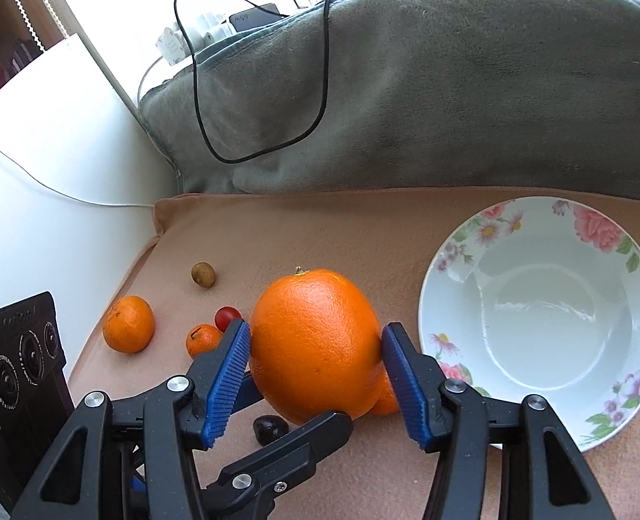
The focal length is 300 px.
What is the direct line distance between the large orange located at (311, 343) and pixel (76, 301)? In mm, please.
approximately 419 mm
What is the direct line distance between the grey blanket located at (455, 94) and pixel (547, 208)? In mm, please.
approximately 109 mm
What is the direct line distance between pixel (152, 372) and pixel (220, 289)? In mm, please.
approximately 122 mm
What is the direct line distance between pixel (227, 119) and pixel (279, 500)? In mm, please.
approximately 346 mm
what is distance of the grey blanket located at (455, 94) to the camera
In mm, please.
approximately 163 mm
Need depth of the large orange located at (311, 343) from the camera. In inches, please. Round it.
approximately 4 in
